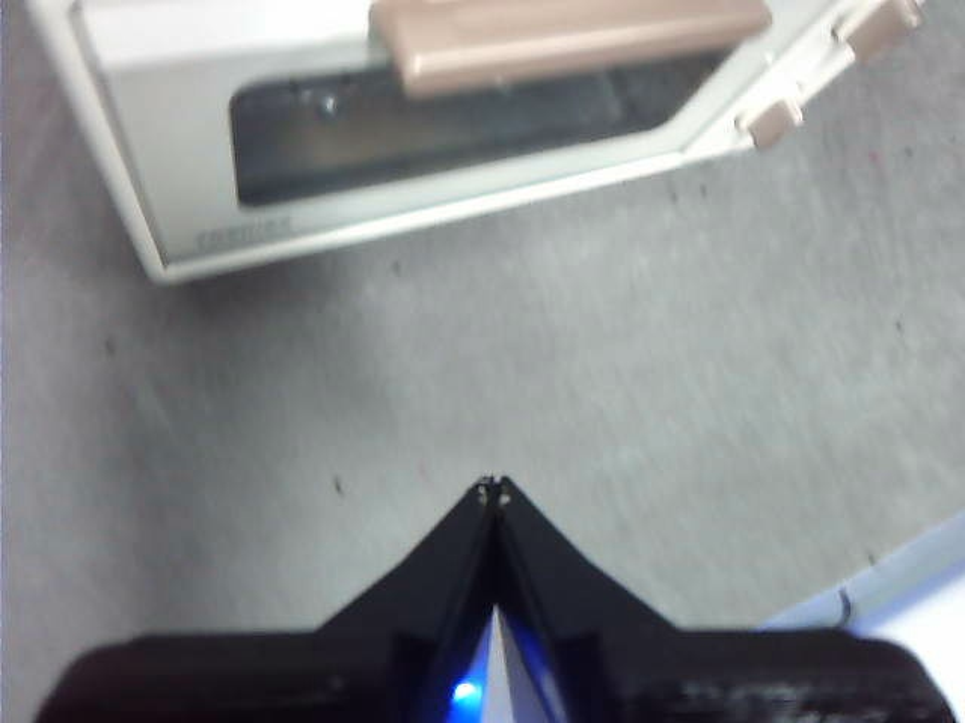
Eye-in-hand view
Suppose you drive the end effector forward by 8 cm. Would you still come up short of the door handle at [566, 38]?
yes
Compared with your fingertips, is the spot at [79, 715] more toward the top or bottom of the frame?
bottom
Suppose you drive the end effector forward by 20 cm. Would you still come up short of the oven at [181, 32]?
no
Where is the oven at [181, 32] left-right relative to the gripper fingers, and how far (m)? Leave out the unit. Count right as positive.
-0.08
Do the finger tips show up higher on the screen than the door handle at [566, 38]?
no
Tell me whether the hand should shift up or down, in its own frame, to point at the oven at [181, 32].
up
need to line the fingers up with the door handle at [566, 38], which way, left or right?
right
